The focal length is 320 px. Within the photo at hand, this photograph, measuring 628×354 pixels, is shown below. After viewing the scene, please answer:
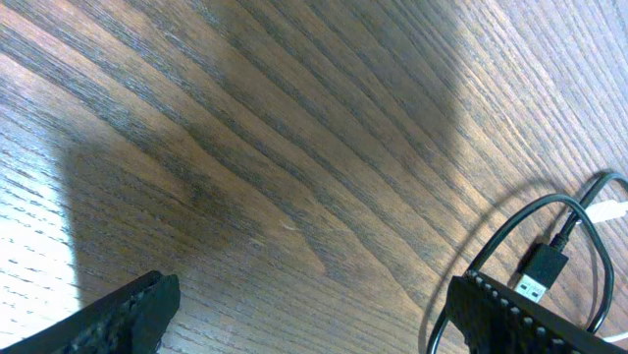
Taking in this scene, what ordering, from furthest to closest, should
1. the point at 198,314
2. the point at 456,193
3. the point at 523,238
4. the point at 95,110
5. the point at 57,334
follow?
the point at 523,238 → the point at 456,193 → the point at 198,314 → the point at 95,110 → the point at 57,334

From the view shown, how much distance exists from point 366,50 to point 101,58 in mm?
87

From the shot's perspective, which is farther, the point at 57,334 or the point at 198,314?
the point at 198,314

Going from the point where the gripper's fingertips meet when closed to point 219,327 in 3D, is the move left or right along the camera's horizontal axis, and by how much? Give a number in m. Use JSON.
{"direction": "left", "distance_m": 0.035}

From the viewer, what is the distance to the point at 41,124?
0.09 m

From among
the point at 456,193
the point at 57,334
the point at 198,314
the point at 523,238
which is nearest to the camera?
the point at 57,334

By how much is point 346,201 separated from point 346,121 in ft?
0.10

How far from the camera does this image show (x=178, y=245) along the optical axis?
0.11 meters

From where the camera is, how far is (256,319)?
0.396 ft

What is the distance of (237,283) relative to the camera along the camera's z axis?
11.6 centimetres

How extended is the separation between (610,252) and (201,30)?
10.86 inches

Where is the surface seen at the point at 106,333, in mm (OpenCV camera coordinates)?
(-45, 33, 67)

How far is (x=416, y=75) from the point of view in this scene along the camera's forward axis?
13.1 cm

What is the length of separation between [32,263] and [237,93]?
7.8 cm

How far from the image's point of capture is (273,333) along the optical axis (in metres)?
0.12

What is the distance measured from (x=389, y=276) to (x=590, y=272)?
160 millimetres

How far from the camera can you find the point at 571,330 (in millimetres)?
63

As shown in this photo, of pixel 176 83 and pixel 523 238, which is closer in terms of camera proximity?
pixel 176 83

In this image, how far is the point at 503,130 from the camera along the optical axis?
0.510 ft

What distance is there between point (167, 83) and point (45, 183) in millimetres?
44

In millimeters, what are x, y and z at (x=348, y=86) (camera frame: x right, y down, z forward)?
(12, -34, 121)

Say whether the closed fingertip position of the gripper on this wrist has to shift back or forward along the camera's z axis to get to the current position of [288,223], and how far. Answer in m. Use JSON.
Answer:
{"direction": "forward", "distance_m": 0.024}

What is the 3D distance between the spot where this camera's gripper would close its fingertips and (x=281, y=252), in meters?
0.03

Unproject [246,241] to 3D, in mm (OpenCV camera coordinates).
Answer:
(-25, 23, 115)

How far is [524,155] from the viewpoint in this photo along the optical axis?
0.16 m

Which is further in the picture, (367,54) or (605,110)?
(605,110)

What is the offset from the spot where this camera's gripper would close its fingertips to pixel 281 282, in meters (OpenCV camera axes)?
(-0.013, 0.007, 0.027)
